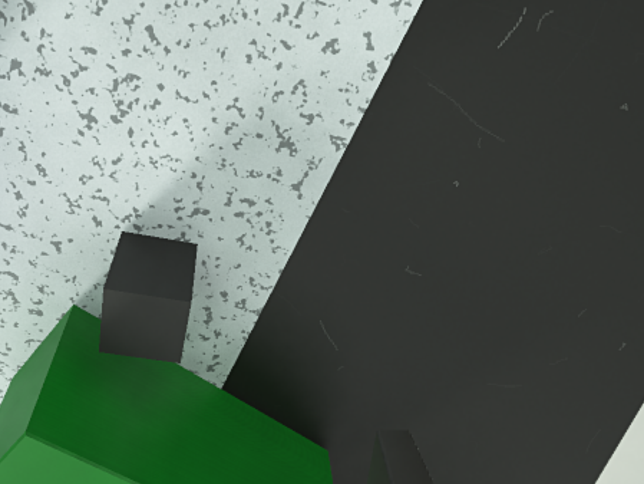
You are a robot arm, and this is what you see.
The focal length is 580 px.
Say the depth of the block at (148, 298). Answer in cm. Roughly is fine. -> 20
What is the separation between the fingertips and the block at (158, 480), in cm? Roughly is fine. -> 9
Give the distance from the end effector fingertips to point (151, 397). Answer in cm. Roughly is fine. -> 11
I need the approach-axis distance from the fingertips to point (413, 115). Answer in cm. Roughly is fine. -> 11
